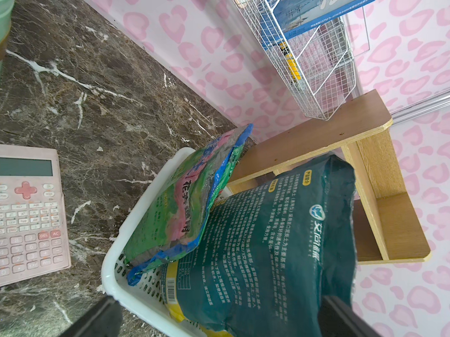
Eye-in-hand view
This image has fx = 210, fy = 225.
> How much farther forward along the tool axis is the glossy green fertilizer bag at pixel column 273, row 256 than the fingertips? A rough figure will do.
about 0.09 m
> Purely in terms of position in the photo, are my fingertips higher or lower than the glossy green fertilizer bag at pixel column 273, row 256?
lower
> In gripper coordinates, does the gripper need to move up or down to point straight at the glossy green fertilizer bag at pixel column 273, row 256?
down
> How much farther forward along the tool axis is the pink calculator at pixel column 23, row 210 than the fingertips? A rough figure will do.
about 0.16 m
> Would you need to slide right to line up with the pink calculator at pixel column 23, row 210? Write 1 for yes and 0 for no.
0
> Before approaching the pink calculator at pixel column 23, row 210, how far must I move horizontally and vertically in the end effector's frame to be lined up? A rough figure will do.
left by 0.25 m, down by 0.06 m
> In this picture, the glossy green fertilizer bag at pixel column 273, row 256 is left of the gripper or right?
right
